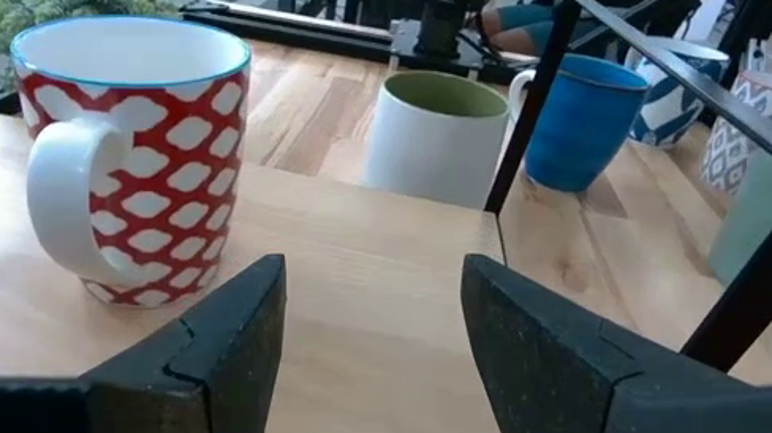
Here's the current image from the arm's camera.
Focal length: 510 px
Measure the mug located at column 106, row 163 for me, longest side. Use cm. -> 12.2 cm
